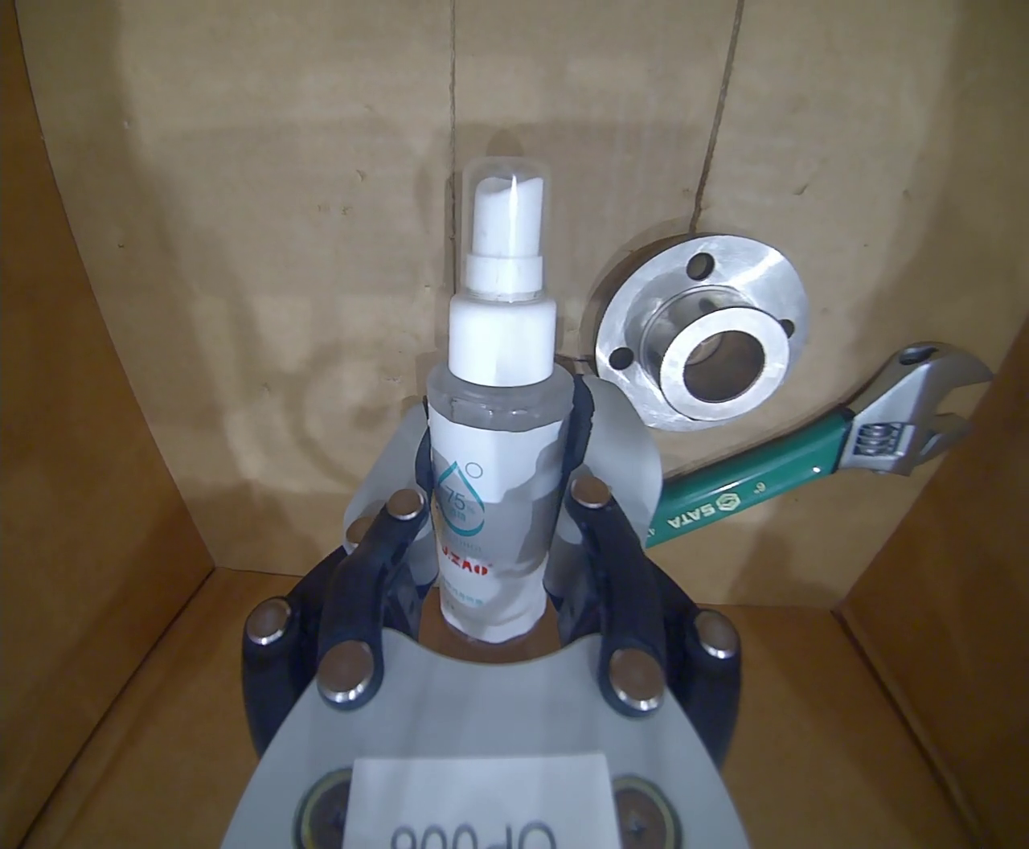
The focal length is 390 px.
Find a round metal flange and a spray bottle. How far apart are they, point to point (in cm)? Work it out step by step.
Round metal flange: at (702, 331), depth: about 9.3 cm
Spray bottle: at (498, 399), depth: about 9.1 cm
Difference across the image: about 5.3 cm
Depth difference = 9.3 - 9.1 = 0.2 cm
Total distance = sqrt(difference across the image^2 + depth difference^2) = sqrt(5.3^2 + 0.2^2) = 5.3 cm
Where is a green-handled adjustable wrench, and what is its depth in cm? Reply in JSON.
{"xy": [891, 428], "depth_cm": 11.1}
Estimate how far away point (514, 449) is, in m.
0.094
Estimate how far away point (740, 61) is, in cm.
7.8
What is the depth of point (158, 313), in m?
0.114
